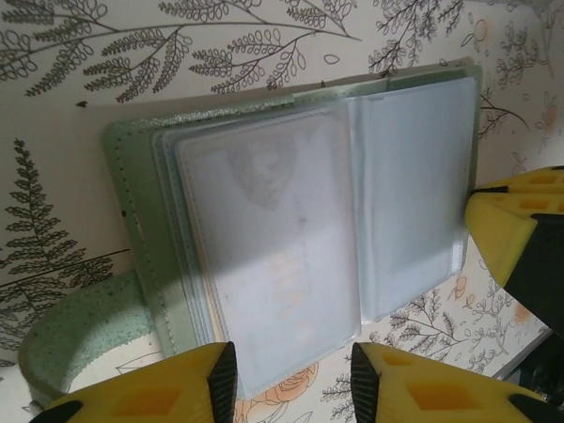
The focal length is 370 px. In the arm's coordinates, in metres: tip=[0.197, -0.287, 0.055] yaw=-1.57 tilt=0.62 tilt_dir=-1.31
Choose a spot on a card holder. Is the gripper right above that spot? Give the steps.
Card holder: at (134, 187)
Where the gripper would land: (234, 304)
Offset right in the picture ~ -0.025 m
Offset up in the picture ~ 0.042 m
Picture right, in the arm's axes = (cos(yaw), sin(yaw)) = (cos(-1.57), sin(-1.57)) = (0.001, -1.000)
Picture up, in the arm's axes = (-sin(yaw), cos(yaw)) = (1.000, 0.001)
Move = offset right * picture right + offset up * picture up = -0.025 * (0.001, -1.000) + 0.042 * (1.000, 0.001) = (0.042, 0.025) m
Target = tip + move = (0.197, -0.287) + (0.042, 0.025) = (0.239, -0.262) m
Length of the move = sqrt(0.042**2 + 0.025**2) = 0.049 m
Lined up (within 0.02 m)? 0.049 >= 0.02, so no
